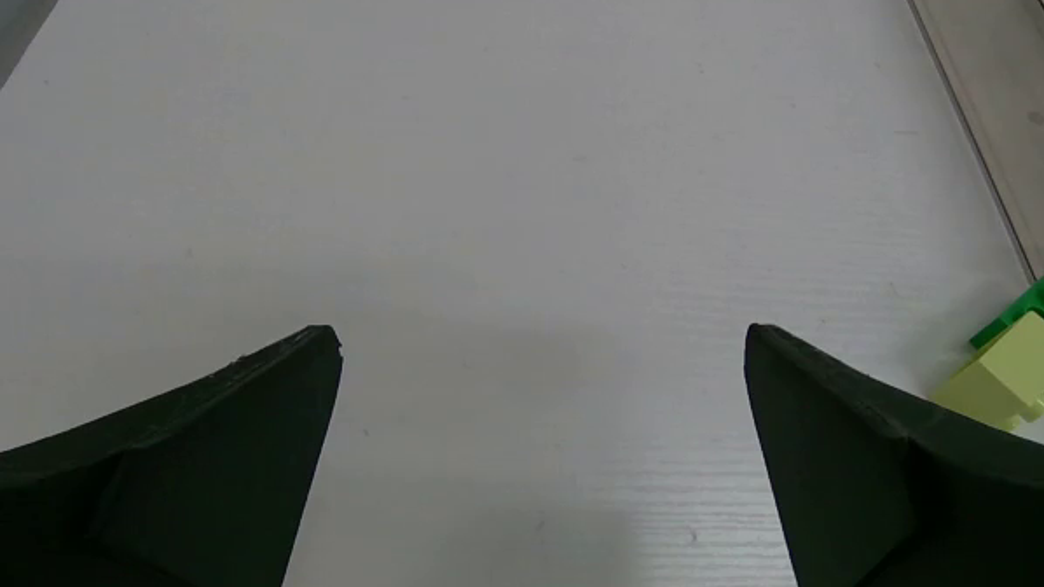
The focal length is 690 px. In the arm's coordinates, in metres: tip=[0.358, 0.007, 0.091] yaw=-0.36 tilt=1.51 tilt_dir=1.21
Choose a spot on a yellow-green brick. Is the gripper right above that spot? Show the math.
Yellow-green brick: at (999, 390)
Where the gripper would land: (531, 467)
Offset right in the picture ≈ 0.146 m
Offset up in the picture ≈ 0.018 m
Picture right, in the arm's axes = (cos(yaw), sin(yaw)) = (cos(-0.36), sin(-0.36)) = (0.936, -0.352)
Picture up, in the arm's axes = (-sin(yaw), cos(yaw)) = (0.352, 0.936)
Move = offset right × picture right + offset up × picture up = 0.146 × (0.936, -0.352) + 0.018 × (0.352, 0.936) = (0.143, -0.035) m
New position = tip + move = (0.358, 0.007) + (0.143, -0.035) = (0.501, -0.028) m
Length of the move = √(0.143² + (-0.035)²) = 0.147 m
Lined up (within 0.02 m)? 0.147 ≥ 0.02, so no
